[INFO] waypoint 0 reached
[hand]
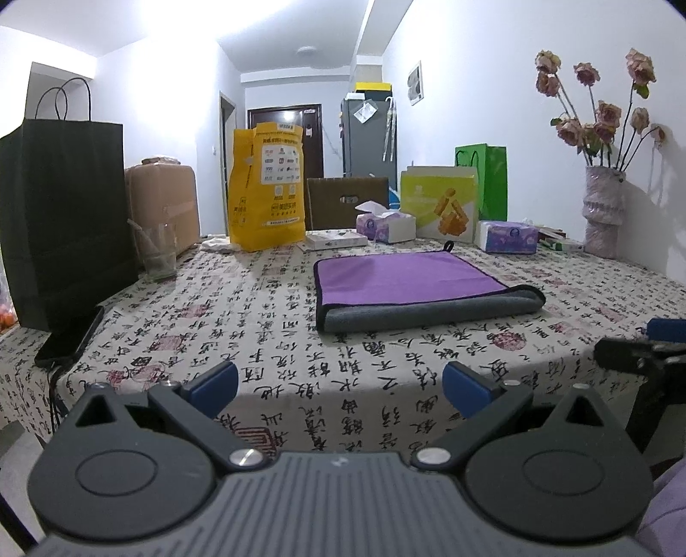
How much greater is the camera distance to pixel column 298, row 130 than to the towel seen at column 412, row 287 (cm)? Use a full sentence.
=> The front-to-back separation from the towel seen at column 412, row 287 back to pixel column 298, row 130 is 27.0 cm.
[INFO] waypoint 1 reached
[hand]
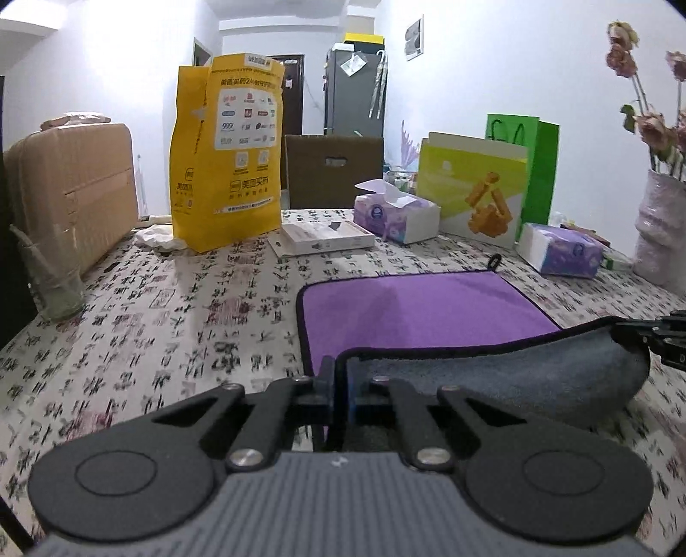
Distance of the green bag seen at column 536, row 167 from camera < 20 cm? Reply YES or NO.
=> NO
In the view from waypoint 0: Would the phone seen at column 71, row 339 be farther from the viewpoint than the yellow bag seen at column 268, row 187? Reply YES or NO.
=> NO
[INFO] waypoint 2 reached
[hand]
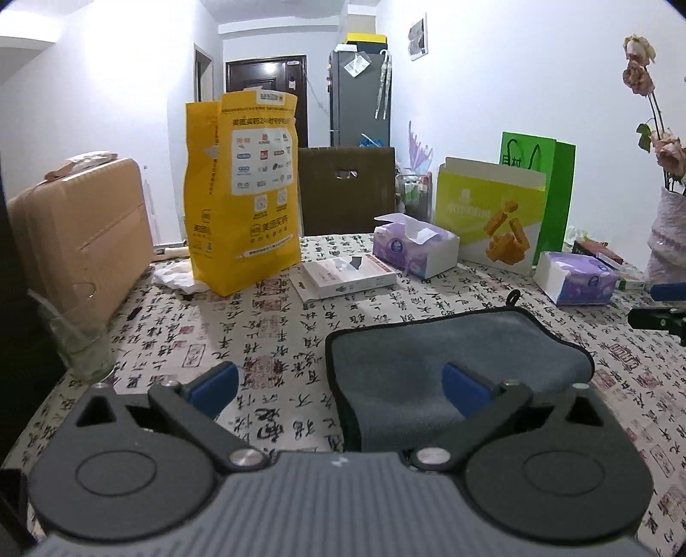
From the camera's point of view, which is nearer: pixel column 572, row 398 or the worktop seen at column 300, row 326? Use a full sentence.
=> Comparing pixel column 572, row 398 with the worktop seen at column 300, row 326, the nearer to the camera is pixel column 572, row 398.
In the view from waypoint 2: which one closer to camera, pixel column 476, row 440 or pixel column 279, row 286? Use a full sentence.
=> In the comparison between pixel column 476, row 440 and pixel column 279, row 286, the closer to the camera is pixel column 476, row 440.
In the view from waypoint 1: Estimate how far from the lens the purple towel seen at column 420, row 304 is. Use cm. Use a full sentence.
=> In camera coordinates, the purple towel seen at column 420, row 304 has a depth of 34.4 cm.
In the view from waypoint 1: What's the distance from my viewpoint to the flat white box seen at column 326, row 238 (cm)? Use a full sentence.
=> The distance from the camera to the flat white box seen at column 326, row 238 is 47.6 cm.
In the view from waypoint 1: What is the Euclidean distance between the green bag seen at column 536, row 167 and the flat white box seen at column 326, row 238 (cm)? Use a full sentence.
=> A string stretched from the green bag seen at column 536, row 167 to the flat white box seen at column 326, row 238 would measure 45.3 cm.
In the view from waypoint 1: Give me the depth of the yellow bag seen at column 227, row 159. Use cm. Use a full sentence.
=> The depth of the yellow bag seen at column 227, row 159 is 42.0 cm.
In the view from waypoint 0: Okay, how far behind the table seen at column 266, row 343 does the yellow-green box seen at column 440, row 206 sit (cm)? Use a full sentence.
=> From the camera, the yellow-green box seen at column 440, row 206 is more distant than the table seen at column 266, row 343 by 46.4 cm.
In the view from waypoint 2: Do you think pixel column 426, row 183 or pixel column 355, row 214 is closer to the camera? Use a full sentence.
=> Checking pixel column 426, row 183 against pixel column 355, row 214, the one with less depth is pixel column 355, row 214.
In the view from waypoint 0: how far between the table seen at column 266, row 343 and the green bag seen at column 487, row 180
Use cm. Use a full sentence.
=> Taking depth into account, the table seen at column 266, row 343 and the green bag seen at column 487, row 180 are 73.7 cm apart.
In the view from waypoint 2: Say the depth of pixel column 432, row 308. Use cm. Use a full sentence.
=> The z-distance from the camera to pixel column 432, row 308 is 45.0 cm.
